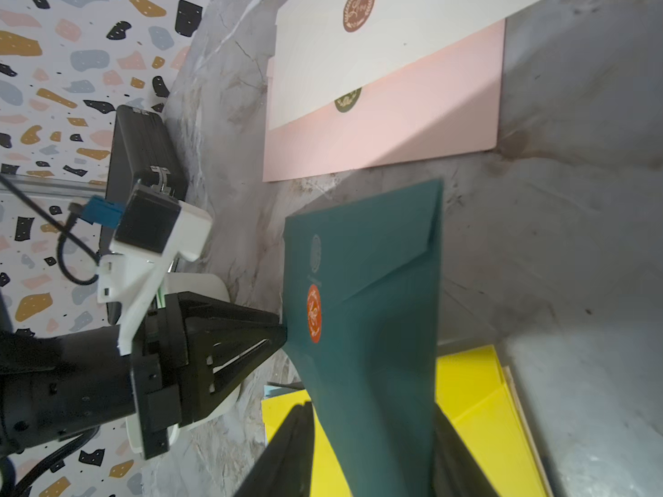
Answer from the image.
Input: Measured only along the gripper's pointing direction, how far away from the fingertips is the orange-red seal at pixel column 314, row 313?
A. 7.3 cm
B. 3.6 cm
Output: A.
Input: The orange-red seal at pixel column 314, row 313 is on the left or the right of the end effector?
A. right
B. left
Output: B.
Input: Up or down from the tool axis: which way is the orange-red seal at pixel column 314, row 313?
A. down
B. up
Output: A.
